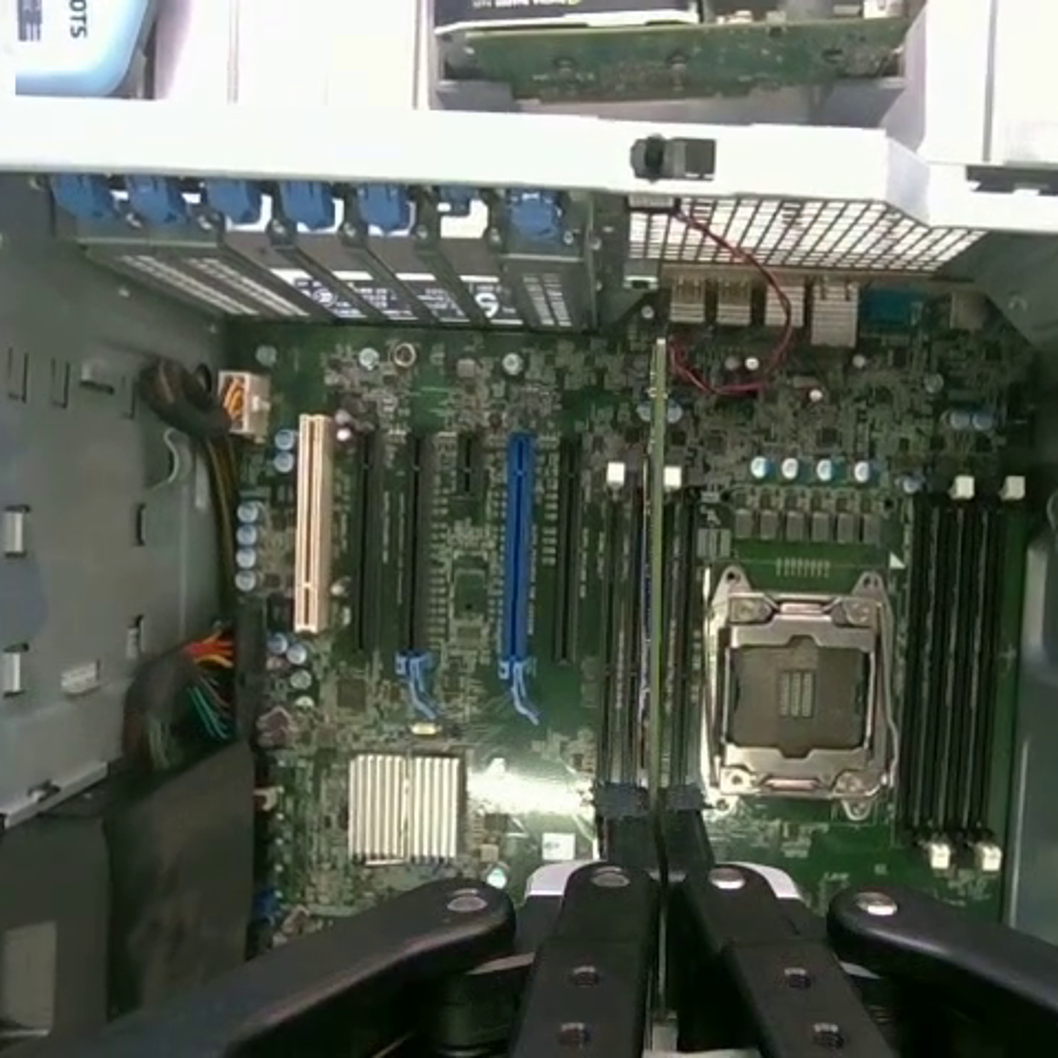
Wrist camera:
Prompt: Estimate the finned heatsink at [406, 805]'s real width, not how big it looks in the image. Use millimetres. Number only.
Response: 47

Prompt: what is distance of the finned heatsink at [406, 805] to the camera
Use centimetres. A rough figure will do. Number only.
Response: 35

